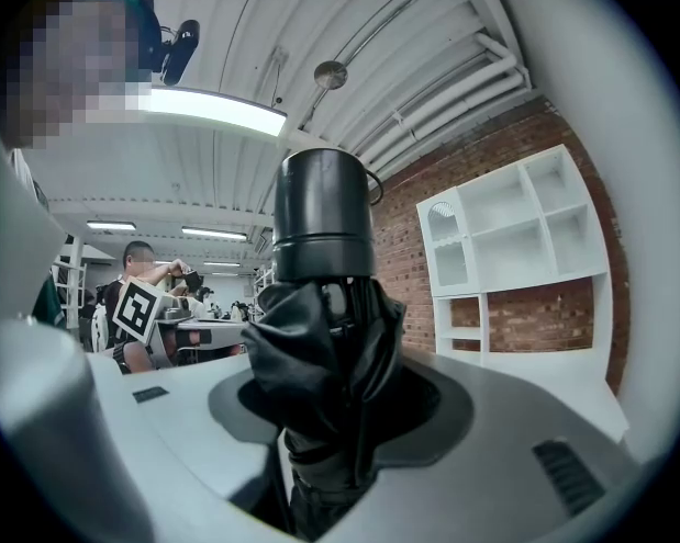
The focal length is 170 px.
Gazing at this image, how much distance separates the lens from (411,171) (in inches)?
54.39

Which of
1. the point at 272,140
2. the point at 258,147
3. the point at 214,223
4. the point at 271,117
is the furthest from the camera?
the point at 214,223

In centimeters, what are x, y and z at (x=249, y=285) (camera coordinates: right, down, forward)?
(-249.6, 40.9, 425.2)

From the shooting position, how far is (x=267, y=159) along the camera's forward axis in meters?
1.619

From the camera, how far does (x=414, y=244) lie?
1.389 metres

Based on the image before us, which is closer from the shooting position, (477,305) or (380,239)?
(477,305)

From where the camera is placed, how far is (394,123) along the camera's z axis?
1.222 meters

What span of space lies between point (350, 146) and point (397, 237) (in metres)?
1.138

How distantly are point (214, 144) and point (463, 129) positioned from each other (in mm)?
2386

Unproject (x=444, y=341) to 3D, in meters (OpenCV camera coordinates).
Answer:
(0.689, 0.472, 0.943)

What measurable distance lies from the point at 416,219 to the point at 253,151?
1.881m

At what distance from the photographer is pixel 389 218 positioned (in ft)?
5.315

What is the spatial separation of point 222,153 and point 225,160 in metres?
0.129

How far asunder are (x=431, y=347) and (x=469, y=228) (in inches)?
39.11

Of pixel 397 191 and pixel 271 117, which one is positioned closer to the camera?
pixel 271 117

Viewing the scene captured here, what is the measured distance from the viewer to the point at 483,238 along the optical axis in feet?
2.582

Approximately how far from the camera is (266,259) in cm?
366.7

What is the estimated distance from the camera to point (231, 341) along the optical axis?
189 mm

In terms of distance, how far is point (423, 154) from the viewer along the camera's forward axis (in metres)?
1.243

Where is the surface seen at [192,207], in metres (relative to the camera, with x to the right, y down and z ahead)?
(-2.505, -1.057, 2.141)

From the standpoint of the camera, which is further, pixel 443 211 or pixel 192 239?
pixel 192 239

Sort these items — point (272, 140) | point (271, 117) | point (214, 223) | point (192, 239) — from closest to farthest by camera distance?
point (271, 117) → point (272, 140) → point (214, 223) → point (192, 239)

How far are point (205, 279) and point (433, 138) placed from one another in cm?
512.7
